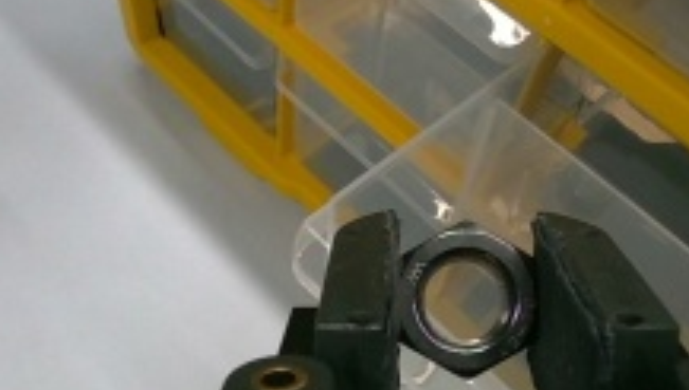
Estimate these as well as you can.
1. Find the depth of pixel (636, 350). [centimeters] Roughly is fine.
around 7 centimeters
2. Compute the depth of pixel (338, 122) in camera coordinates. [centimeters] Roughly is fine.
around 32 centimeters
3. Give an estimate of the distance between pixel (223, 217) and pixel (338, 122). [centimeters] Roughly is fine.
around 11 centimeters
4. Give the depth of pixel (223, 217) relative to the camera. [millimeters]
around 401 millimeters
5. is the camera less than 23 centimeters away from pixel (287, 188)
no
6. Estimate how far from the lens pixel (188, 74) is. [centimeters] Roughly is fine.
around 43 centimeters
